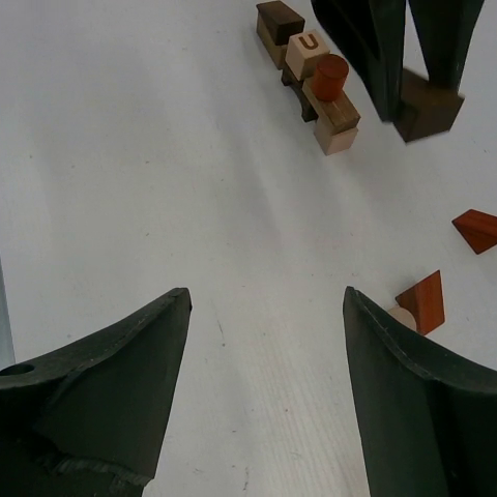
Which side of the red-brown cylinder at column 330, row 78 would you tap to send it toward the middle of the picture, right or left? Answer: right
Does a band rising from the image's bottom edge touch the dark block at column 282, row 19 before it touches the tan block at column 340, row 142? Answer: no
